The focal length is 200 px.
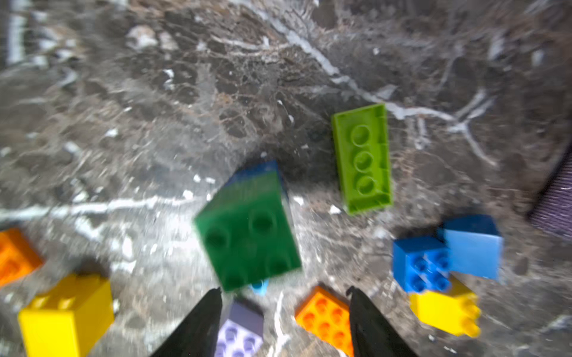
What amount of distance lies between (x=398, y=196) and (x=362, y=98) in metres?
0.07

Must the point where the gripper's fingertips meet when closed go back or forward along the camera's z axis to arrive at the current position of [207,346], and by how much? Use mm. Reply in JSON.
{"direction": "back", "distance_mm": 18}

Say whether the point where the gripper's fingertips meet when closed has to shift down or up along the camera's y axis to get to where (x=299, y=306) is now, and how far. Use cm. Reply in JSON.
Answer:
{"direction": "down", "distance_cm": 4.9}

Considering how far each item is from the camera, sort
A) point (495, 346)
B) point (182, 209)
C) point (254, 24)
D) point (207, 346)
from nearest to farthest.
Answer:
1. point (207, 346)
2. point (254, 24)
3. point (182, 209)
4. point (495, 346)

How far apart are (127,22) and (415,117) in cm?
19.5

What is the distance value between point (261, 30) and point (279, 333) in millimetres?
221

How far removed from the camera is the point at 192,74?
0.13m

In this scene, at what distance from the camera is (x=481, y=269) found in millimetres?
141

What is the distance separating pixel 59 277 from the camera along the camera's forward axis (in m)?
0.16

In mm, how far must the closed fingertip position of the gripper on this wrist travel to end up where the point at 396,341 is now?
48

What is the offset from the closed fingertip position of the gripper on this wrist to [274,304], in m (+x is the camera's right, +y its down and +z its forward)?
(-0.008, 0.046, 0.076)

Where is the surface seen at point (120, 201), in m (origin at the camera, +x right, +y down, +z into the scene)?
(-0.118, 0.012, 0.145)

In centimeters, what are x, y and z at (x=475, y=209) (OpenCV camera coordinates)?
(15.3, 2.0, 15.9)

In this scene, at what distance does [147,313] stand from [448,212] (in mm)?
257

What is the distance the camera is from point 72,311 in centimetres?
12.9

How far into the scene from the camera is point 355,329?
0.09m

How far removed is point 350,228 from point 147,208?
0.505ft

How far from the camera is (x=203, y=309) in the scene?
0.250 ft

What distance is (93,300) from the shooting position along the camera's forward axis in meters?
0.14

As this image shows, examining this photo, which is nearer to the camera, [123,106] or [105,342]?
[123,106]

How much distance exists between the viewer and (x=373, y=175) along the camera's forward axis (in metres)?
0.14

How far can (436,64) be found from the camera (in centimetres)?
13.5

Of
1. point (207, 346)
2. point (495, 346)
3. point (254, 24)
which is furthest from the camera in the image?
point (495, 346)

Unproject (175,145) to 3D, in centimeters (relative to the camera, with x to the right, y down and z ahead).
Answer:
(-7.5, -2.5, 13.9)

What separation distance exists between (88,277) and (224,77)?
174 millimetres

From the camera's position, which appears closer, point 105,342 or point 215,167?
point 215,167
